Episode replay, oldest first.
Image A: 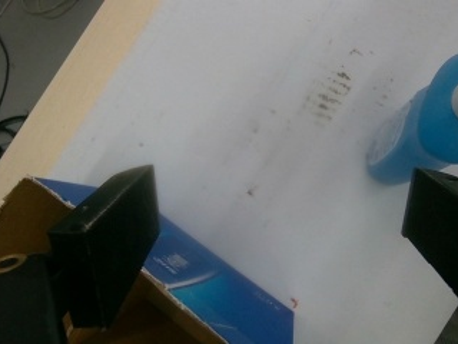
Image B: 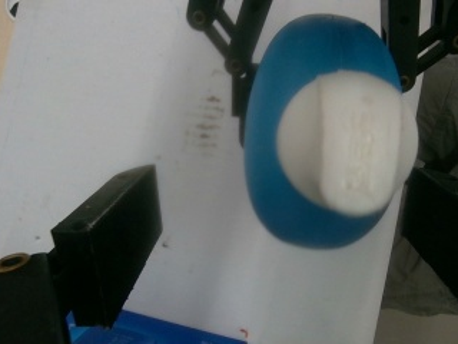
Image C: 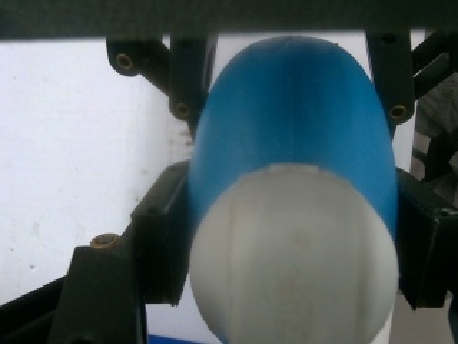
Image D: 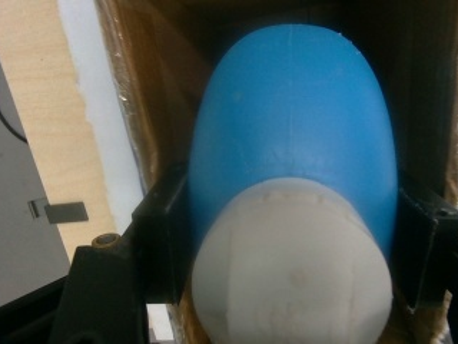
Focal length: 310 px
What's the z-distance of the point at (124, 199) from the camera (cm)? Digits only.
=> 31
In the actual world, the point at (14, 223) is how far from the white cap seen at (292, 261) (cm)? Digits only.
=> 138
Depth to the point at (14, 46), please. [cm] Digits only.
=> 29
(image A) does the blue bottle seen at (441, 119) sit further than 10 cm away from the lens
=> yes
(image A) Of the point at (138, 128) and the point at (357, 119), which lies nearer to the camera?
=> point at (357, 119)
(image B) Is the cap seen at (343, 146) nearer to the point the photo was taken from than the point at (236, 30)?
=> yes
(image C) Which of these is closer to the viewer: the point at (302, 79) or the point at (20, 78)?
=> point at (302, 79)
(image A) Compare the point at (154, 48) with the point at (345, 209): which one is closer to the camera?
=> point at (345, 209)
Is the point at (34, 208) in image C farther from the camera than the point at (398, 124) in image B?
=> yes
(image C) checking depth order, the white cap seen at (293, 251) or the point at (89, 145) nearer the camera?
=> white cap seen at (293, 251)
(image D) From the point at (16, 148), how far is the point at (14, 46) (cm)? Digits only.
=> 95
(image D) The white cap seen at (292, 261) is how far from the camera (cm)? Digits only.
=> 6
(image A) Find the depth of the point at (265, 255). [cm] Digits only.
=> 36
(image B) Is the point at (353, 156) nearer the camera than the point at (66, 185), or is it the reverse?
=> point at (353, 156)
